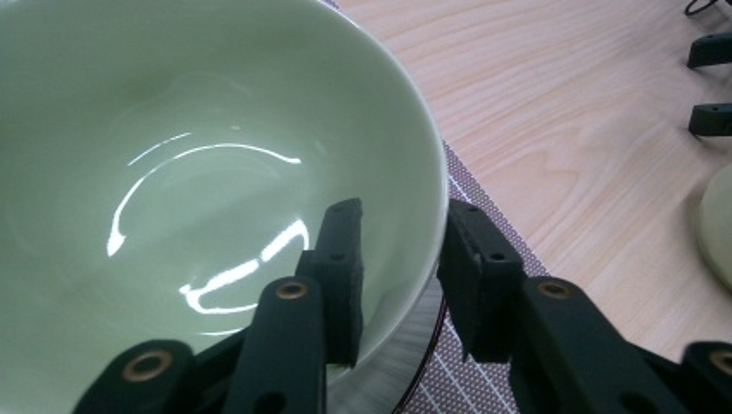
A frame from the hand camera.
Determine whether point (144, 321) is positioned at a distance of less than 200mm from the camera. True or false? True.
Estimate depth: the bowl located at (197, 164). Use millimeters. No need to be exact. Approximately 162mm.
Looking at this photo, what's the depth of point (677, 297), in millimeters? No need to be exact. The depth is 207mm.
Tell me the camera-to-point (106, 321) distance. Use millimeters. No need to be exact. Close to 117mm.
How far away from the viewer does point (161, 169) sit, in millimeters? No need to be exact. Depth: 156mm.
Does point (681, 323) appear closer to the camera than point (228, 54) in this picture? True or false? False.
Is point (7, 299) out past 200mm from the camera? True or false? False.
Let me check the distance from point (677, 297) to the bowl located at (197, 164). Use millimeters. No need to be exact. Around 260mm.
